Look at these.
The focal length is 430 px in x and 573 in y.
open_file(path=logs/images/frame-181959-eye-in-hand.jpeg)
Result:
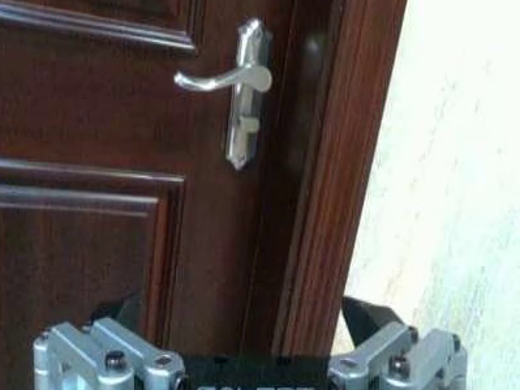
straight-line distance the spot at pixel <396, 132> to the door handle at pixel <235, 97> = 0.207m
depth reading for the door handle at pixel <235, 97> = 0.559m
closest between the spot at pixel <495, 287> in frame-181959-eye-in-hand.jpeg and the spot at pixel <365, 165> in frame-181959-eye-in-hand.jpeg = the spot at pixel <365, 165> in frame-181959-eye-in-hand.jpeg
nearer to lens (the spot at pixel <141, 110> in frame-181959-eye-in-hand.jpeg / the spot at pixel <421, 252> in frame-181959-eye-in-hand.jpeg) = the spot at pixel <141, 110> in frame-181959-eye-in-hand.jpeg
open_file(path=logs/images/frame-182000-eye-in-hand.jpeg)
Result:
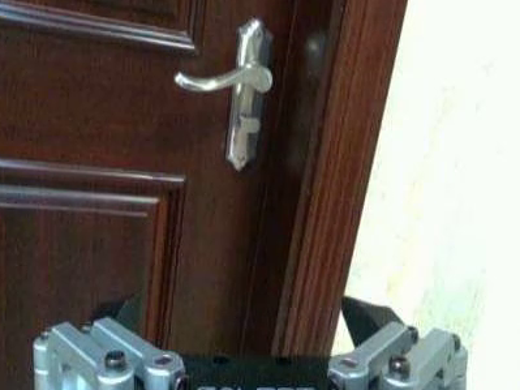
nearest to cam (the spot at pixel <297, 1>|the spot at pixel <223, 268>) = the spot at pixel <297, 1>
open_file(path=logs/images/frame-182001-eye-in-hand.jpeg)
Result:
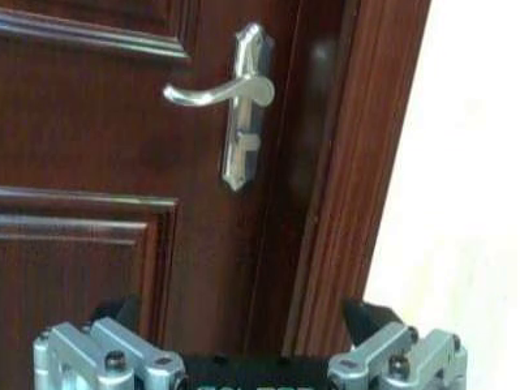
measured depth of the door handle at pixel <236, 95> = 0.454m
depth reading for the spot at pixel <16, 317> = 0.499m
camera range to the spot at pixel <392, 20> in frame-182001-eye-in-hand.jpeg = 0.413m
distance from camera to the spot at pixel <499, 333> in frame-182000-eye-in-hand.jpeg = 0.723m
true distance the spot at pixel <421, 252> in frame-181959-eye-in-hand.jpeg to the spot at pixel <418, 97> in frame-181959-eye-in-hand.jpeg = 0.173m
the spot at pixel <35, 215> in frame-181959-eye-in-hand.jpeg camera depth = 0.534m
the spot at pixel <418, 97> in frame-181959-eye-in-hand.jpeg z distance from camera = 0.544m
